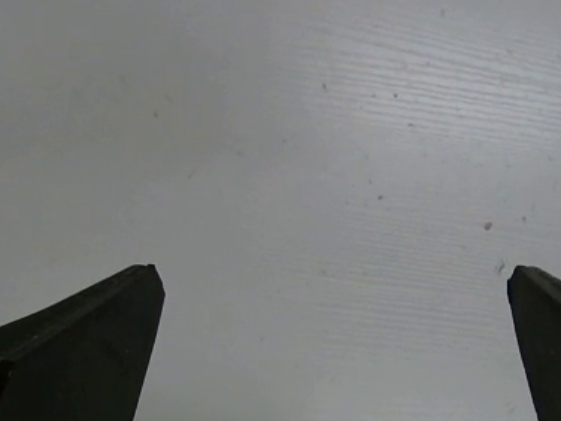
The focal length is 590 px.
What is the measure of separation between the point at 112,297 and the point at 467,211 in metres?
0.27

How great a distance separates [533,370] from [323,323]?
8.53 inches

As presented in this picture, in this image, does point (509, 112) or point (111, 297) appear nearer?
point (111, 297)

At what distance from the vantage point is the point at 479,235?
347 mm

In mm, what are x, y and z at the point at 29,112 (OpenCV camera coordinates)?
(-136, -53, 338)

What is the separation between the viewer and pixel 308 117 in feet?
1.13

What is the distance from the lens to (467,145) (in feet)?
1.15

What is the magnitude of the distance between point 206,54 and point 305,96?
6.1cm

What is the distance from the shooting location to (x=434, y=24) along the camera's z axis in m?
0.35

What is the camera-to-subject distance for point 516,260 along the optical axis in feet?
1.14

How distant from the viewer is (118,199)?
338 mm

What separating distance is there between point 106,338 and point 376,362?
0.24 m

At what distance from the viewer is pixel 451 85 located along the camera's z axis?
1.149 ft

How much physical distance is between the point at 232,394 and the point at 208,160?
0.13 meters

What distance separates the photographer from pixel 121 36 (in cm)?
34.2

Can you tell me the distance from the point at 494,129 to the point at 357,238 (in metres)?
0.11

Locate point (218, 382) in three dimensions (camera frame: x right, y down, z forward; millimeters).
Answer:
(-34, 97, 336)

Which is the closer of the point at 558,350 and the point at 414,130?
the point at 558,350

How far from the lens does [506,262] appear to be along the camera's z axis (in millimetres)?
347

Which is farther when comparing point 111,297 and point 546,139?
point 546,139

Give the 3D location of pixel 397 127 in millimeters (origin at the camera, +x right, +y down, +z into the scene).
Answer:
(71, -50, 347)
